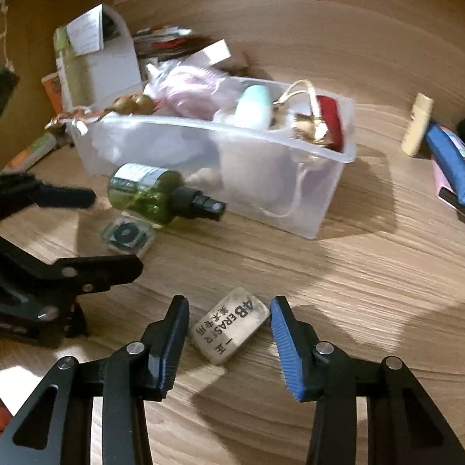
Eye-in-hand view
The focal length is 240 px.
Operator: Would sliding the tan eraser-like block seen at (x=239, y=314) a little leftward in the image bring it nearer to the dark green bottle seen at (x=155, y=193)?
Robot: yes
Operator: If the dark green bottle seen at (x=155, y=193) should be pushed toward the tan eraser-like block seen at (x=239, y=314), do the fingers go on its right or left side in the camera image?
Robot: left
